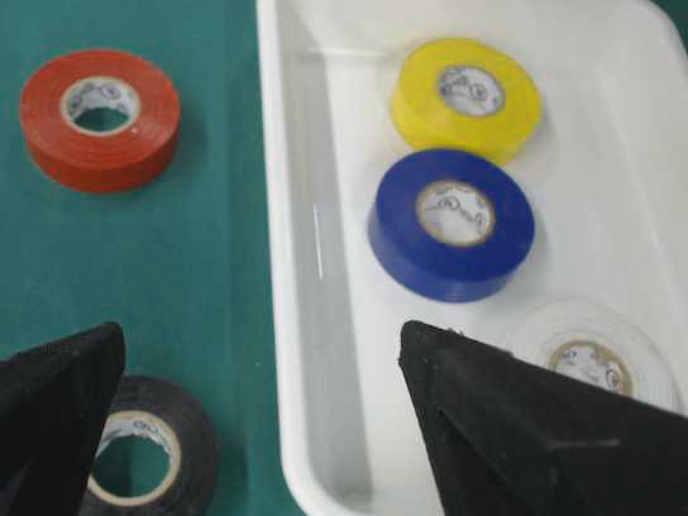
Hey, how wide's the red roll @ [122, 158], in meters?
0.070 meters

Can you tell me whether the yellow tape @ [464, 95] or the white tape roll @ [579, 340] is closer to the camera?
the white tape roll

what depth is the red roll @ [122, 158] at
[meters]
0.360 meters

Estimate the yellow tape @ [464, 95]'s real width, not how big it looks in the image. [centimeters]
7.2 centimeters

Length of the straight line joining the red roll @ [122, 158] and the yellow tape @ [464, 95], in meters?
0.178 meters

